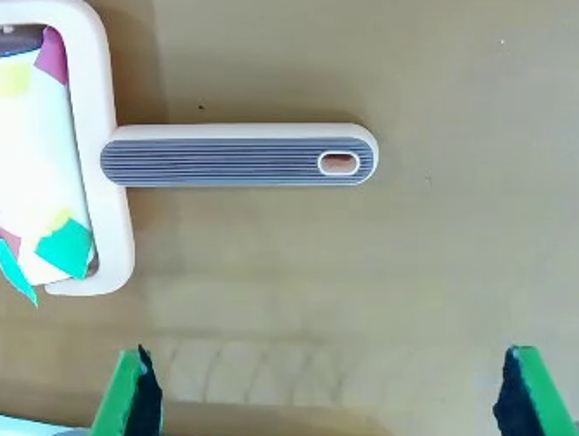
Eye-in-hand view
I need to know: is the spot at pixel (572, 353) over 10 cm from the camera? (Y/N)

Y

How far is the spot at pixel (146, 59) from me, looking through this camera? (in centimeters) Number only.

25.0

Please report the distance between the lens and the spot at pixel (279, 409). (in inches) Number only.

13.7

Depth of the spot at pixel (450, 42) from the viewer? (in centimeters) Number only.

23.0

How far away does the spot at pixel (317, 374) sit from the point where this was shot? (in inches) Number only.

13.0

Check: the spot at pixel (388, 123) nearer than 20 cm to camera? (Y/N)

N

